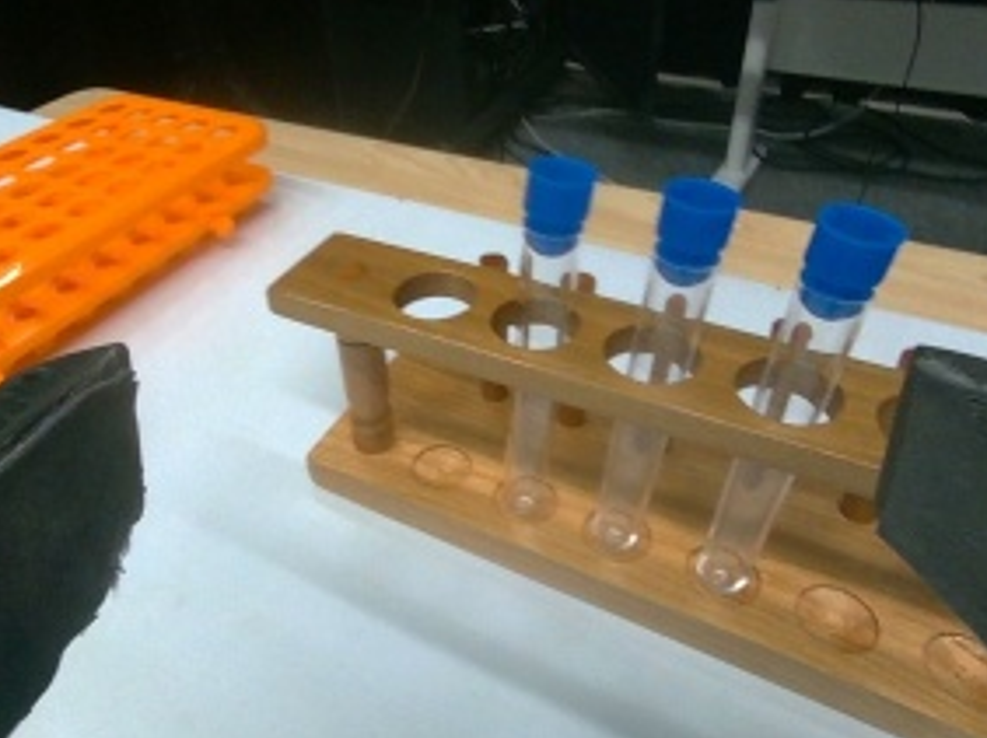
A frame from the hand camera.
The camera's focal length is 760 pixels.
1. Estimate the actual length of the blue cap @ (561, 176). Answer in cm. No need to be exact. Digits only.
2
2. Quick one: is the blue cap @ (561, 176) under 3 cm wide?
Yes.
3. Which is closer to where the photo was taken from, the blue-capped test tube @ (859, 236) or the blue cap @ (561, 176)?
blue-capped test tube
